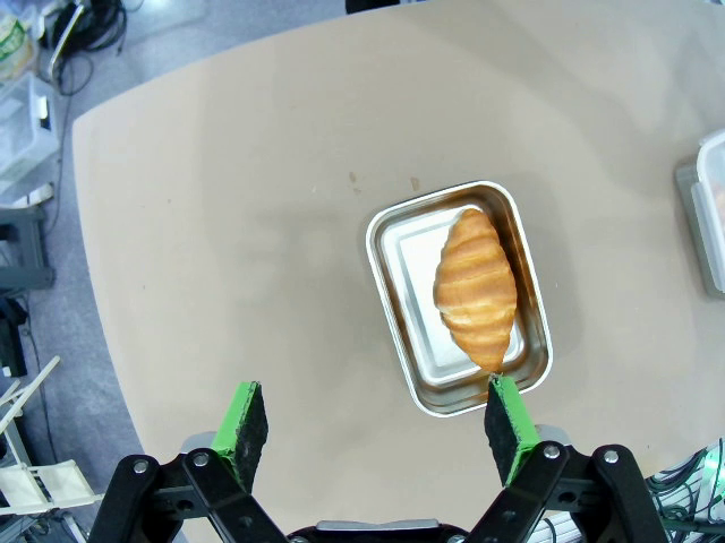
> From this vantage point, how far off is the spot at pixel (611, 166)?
about 35.5 centimeters
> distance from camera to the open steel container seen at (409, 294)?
about 37.3 centimeters
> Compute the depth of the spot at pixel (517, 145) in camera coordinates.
about 36.0 centimeters
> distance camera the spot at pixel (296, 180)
about 37.5 centimeters
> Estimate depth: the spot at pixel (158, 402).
about 40.5 centimeters
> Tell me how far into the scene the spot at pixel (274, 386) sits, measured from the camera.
about 39.5 centimeters
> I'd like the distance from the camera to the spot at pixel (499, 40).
about 35.0 centimeters
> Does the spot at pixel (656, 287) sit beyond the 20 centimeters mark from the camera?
yes
